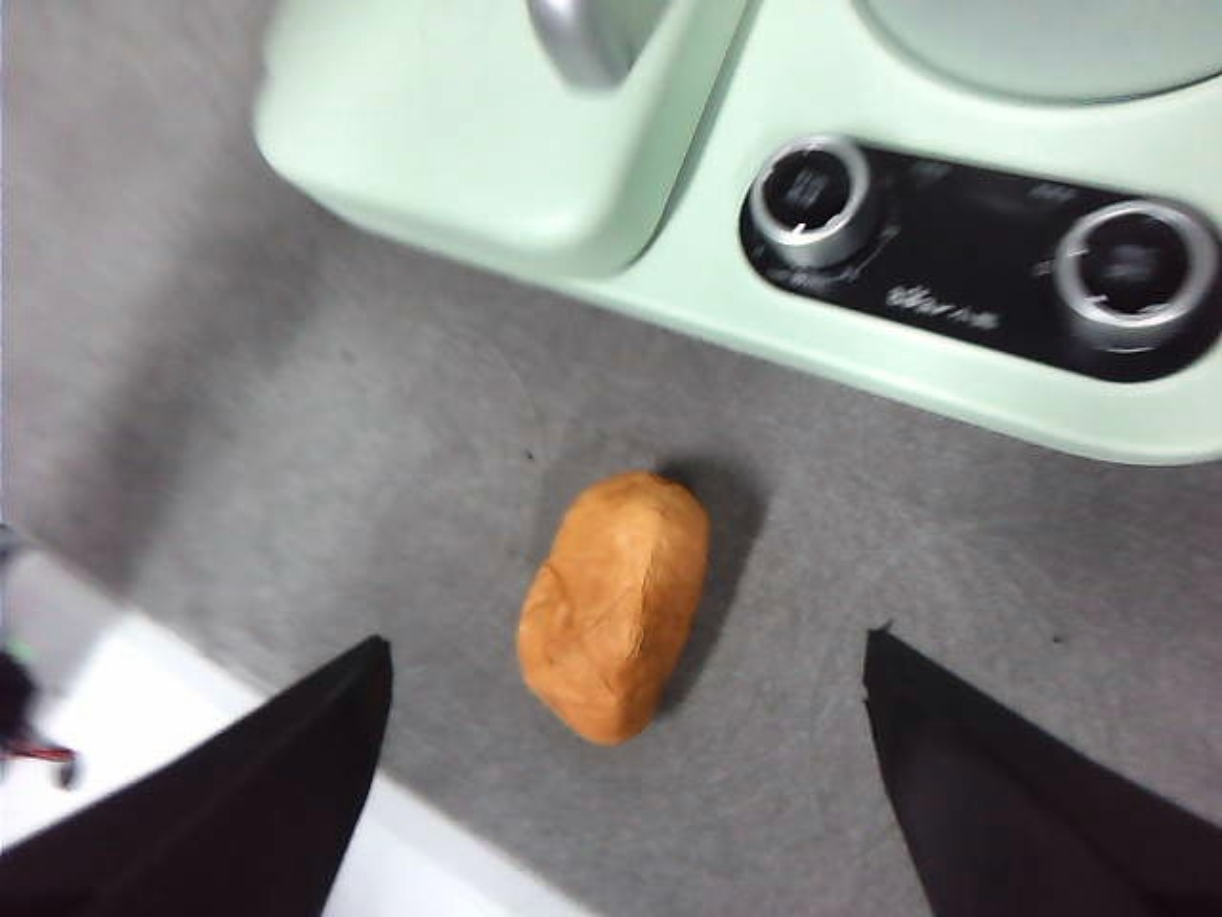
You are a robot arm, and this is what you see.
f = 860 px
- After a left-right flip of the image, is the potato to the left or right of the knob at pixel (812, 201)?
- Right.
- If the knob stays put and the potato is nudged sideways toward it, is the potato nudged left or right?
- Right.
- Using the usual image convention with the origin at the top-left corner, which has a smaller row index: the knob or the potato?
- The knob.
- Sweeping upward from the bottom border of the picture, would the knob be reached before the potato?
- No.
